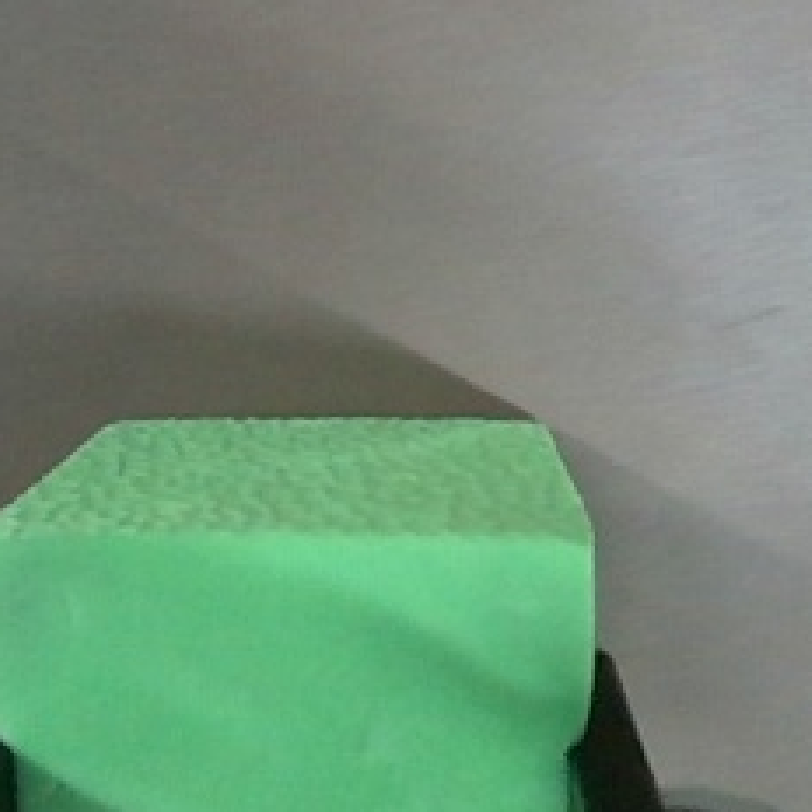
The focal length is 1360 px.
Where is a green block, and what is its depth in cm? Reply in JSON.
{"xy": [285, 649], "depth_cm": 13.2}
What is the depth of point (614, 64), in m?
0.190
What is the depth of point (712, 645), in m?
0.197
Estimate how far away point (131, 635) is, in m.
0.132
